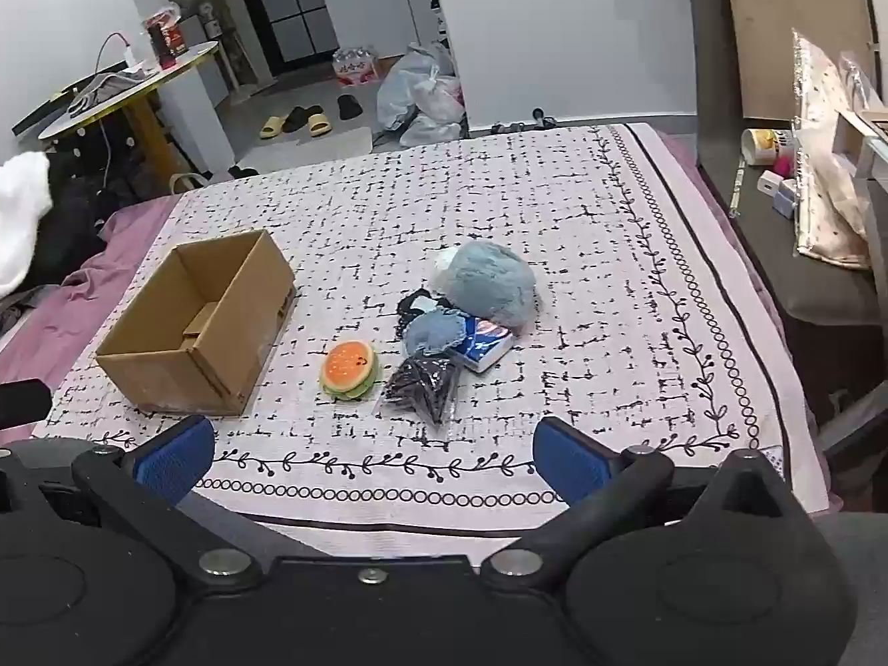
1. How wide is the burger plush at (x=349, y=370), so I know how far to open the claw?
Approx. 5.3 cm
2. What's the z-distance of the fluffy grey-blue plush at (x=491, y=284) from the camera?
Approx. 45.0 cm
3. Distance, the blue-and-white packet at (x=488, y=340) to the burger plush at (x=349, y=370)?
Approx. 12.9 cm
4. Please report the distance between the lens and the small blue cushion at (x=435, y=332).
Approx. 45.4 cm
